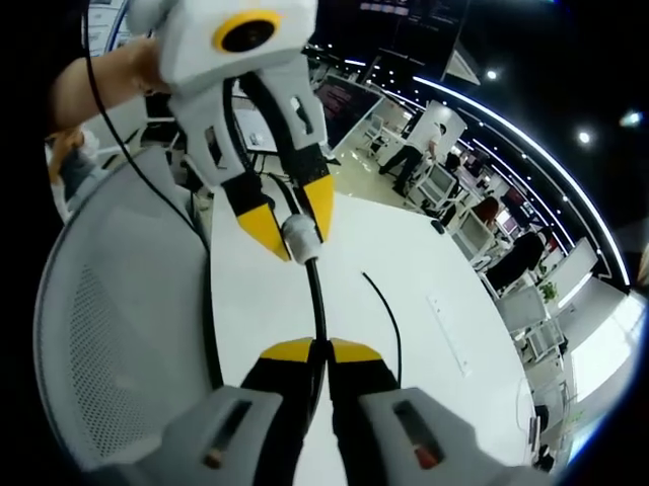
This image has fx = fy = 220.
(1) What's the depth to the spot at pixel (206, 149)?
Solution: About 9.2 centimetres
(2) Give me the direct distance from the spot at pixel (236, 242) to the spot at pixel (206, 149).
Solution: About 35.4 centimetres
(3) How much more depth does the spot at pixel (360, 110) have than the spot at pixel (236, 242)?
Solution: About 8.6 centimetres
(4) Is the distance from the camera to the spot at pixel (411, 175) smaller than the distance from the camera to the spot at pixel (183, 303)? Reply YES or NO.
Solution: NO
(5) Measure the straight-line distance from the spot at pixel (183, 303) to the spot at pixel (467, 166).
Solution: About 391.5 centimetres
